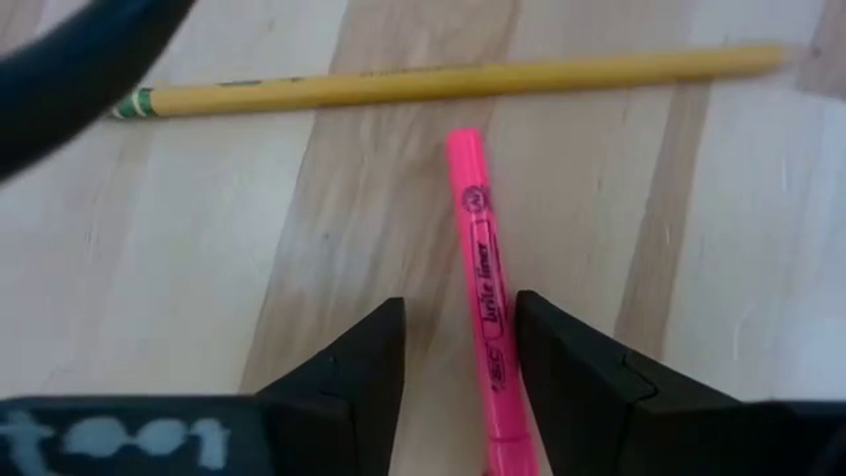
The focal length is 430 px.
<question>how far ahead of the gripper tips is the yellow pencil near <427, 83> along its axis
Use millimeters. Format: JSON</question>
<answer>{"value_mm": 6}</answer>
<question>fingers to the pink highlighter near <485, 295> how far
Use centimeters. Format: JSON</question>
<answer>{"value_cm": 1.7}</answer>
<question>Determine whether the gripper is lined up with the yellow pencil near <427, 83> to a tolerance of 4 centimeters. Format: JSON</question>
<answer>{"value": false}</answer>
